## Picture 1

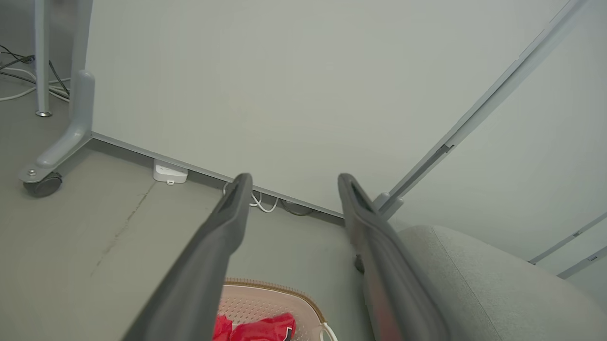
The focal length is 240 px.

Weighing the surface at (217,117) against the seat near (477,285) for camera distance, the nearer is the seat near (477,285).
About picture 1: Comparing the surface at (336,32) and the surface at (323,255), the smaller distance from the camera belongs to the surface at (336,32).
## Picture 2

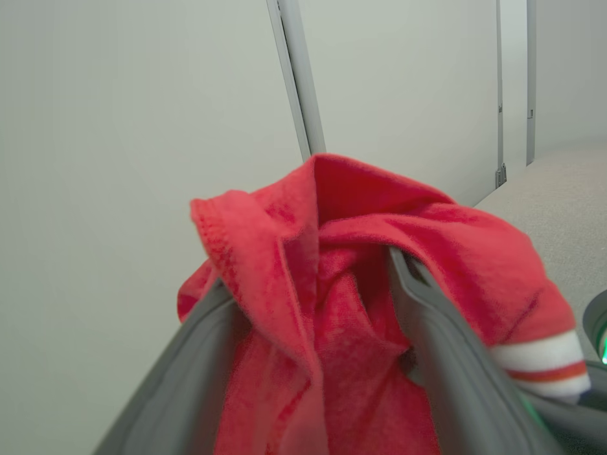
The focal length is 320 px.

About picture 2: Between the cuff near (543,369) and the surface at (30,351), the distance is 58 cm.
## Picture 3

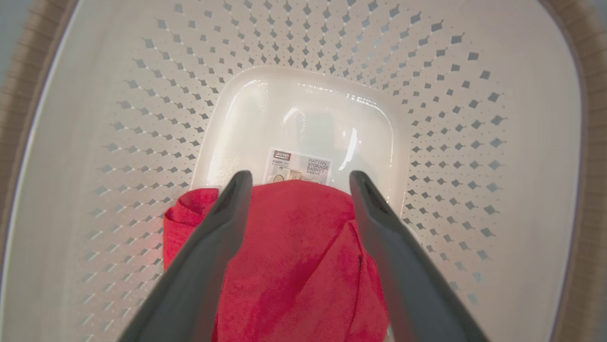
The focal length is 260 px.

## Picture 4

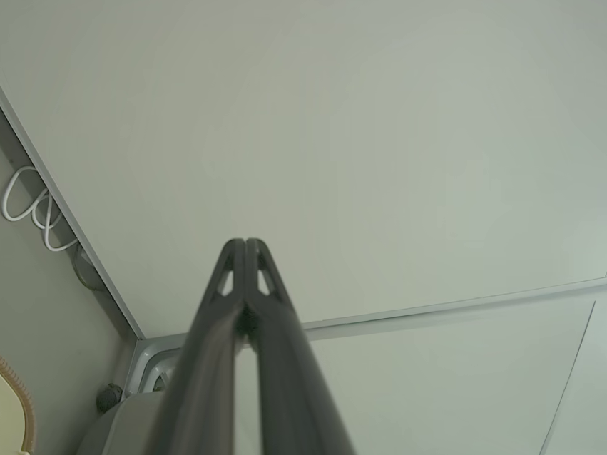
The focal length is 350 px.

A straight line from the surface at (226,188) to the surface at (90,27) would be 35 cm long.
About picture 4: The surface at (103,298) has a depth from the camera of 86 cm.
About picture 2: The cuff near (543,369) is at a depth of 9 cm.
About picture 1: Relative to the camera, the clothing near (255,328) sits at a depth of 48 cm.
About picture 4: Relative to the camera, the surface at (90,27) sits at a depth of 49 cm.
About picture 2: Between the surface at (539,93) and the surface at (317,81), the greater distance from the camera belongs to the surface at (539,93).
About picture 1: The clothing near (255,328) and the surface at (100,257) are 36 cm apart.
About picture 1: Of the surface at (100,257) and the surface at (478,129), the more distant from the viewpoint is the surface at (478,129).
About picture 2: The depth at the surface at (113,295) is 50 cm.
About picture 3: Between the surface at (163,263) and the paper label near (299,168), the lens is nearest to the surface at (163,263).
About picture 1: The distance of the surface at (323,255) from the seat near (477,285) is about 45 cm.
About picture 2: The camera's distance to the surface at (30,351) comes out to 45 cm.
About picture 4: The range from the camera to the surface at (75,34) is 50 cm.
